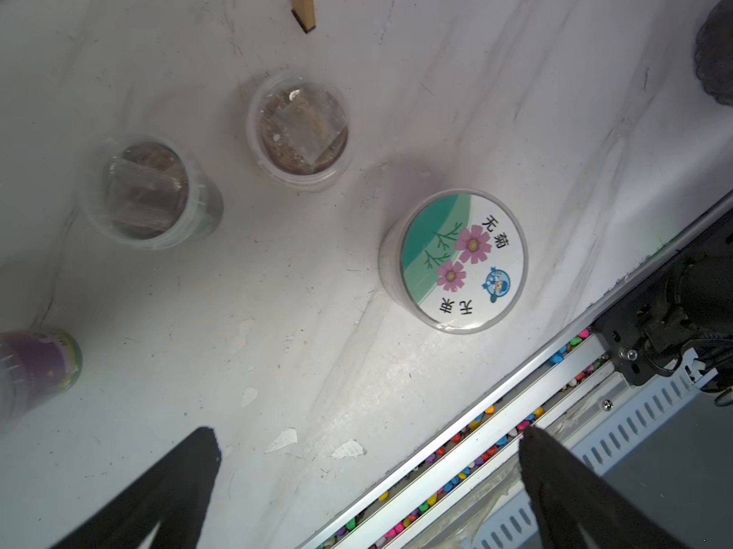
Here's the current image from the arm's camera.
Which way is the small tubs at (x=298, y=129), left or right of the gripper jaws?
Left.

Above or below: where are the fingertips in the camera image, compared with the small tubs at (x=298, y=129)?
Below.

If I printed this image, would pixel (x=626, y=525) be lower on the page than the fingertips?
Yes.

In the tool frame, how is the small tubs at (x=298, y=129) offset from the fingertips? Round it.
5 cm to the left, 7 cm up, 16 cm forward.

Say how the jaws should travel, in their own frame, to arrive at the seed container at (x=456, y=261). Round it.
5 cm to the right, 1 cm up, 11 cm forward.

